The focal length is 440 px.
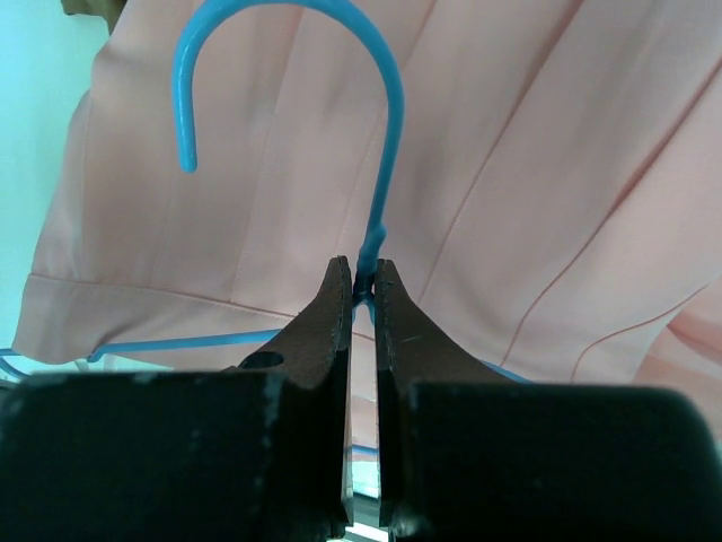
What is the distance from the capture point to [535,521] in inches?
1.41

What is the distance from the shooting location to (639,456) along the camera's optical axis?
37mm

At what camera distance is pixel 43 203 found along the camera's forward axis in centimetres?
30.0

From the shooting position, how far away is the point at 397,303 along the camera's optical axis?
11.6 cm

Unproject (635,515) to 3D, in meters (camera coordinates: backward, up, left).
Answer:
(-0.036, -0.020, -0.021)

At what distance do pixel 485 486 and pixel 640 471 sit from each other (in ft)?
0.043

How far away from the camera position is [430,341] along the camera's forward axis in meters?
0.090

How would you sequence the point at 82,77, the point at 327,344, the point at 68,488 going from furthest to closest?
the point at 82,77 → the point at 327,344 → the point at 68,488

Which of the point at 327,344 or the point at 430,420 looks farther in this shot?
the point at 327,344

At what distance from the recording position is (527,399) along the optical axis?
0.127 feet

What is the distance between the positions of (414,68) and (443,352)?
0.537 feet

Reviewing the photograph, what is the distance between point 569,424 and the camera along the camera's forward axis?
0.125 ft

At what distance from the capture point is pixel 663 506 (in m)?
0.036

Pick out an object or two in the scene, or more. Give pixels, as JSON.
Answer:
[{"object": "pale-blue hanger", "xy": [389, 102]}]

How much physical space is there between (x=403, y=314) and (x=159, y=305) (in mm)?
198

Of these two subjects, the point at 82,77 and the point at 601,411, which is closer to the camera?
the point at 601,411

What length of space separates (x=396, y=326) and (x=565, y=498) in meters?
0.063

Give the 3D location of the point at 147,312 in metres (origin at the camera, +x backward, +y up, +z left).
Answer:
(-0.255, -0.021, 0.138)
